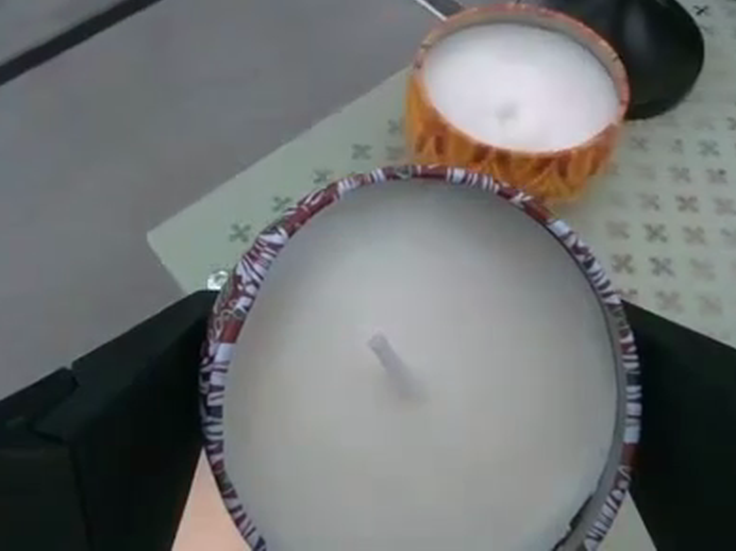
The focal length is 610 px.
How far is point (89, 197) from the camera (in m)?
1.448
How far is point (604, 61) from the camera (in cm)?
17.9
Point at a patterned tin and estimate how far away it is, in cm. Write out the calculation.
Pixel: (419, 372)
Edges: (202, 359), (636, 359)
Size in the image = 636 - 202 = 434 px
Real size ≈ 6.0 cm
Distance from the camera = focal length × real size / size in the image = 610 × 6.0 / 434 = 8.4 cm
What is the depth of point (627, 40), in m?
0.206
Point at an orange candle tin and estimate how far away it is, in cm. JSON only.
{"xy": [516, 97], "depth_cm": 17.6}
